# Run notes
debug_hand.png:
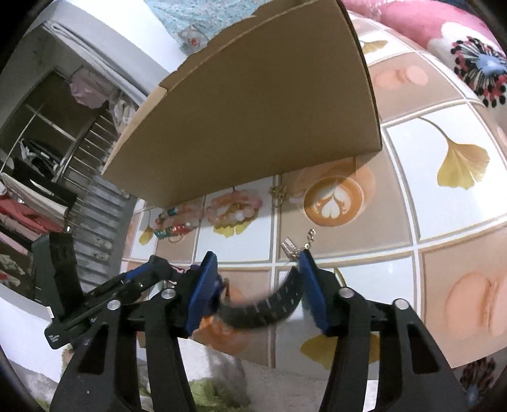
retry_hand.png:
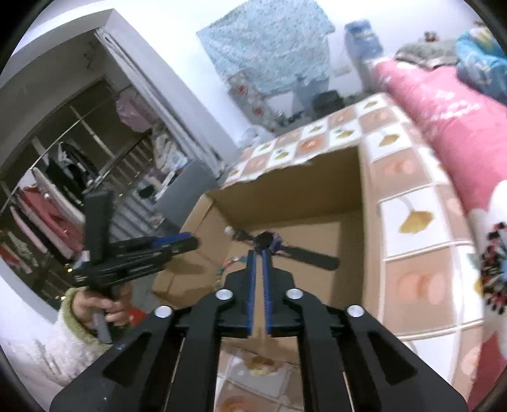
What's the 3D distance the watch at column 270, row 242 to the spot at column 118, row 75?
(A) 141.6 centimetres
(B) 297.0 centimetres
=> B
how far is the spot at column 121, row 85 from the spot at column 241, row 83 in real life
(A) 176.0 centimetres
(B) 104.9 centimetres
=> A
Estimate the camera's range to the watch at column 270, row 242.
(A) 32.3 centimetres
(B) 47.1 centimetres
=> A
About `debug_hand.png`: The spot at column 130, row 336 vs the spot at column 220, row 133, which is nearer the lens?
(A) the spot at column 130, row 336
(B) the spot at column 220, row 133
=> A
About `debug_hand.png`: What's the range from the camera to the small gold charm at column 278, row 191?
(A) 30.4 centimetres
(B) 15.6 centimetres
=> B
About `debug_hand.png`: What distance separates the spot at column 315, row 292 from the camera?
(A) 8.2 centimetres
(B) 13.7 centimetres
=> A
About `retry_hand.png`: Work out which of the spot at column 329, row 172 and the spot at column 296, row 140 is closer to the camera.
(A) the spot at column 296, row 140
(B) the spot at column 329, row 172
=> B
